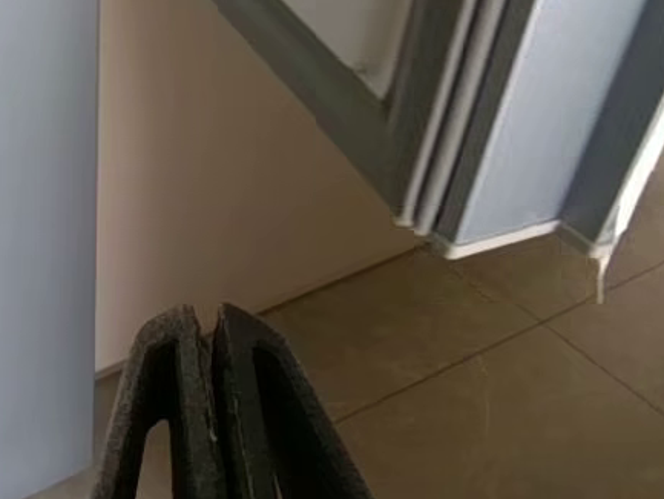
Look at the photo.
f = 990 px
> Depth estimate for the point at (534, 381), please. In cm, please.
147.3 cm
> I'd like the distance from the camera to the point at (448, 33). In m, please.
0.295 m
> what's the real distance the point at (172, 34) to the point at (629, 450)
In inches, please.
32.0 in
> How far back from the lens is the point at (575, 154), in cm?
32.9 cm
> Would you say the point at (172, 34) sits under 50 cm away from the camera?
No
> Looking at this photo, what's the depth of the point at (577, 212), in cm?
34.1 cm
